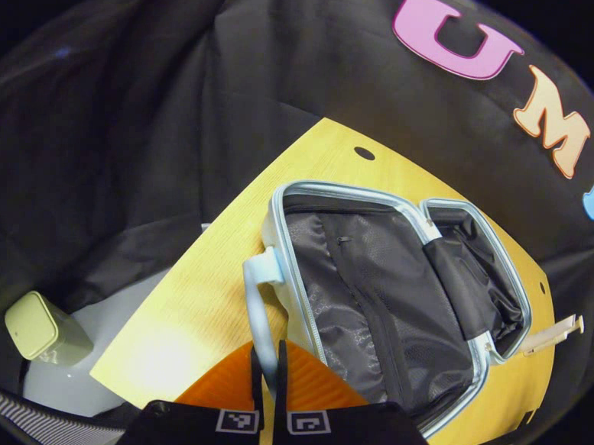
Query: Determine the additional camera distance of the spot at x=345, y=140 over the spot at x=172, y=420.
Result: 0.564 m
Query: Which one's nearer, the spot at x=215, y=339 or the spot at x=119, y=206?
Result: the spot at x=215, y=339
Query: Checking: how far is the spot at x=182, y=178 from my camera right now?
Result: 0.751 m
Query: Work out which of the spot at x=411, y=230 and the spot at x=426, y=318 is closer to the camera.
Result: the spot at x=426, y=318
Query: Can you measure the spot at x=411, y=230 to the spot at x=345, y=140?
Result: 0.380 m
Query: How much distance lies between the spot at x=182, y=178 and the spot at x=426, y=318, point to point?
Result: 0.803 m
